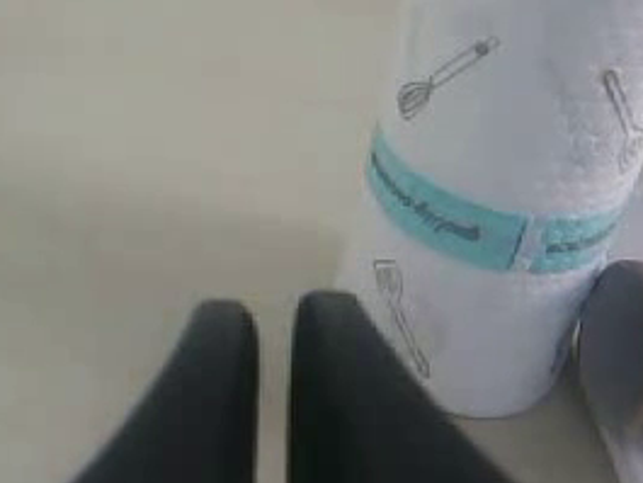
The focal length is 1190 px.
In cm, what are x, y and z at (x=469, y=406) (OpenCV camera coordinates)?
(4.6, 5.1, 38.5)

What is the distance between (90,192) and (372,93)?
15.4cm

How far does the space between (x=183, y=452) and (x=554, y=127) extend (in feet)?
0.809

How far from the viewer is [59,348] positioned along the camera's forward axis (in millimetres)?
370

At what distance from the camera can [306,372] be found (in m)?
0.104

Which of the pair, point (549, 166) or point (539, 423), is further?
point (539, 423)

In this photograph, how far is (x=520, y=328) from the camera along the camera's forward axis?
366 mm

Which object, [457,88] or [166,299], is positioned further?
[166,299]

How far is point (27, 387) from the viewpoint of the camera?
1.165 ft

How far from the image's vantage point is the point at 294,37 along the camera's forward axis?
557 mm

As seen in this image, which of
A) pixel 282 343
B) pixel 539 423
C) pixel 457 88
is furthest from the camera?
pixel 539 423

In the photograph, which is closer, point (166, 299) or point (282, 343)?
point (282, 343)

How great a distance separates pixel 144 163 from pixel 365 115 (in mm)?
110

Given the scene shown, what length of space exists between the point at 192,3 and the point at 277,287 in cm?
20.3

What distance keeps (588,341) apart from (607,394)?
0.060 feet

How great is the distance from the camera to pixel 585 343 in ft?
1.315

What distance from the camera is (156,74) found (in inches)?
19.95

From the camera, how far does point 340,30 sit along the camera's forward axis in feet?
1.882

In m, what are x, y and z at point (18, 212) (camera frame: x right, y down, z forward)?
(-0.106, -0.010, 0.415)

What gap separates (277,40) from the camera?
552mm

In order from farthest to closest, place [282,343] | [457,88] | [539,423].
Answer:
[539,423] → [457,88] → [282,343]

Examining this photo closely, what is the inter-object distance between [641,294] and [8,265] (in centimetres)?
20.2

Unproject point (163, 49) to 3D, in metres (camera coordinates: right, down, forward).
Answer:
(-0.070, -0.085, 0.522)
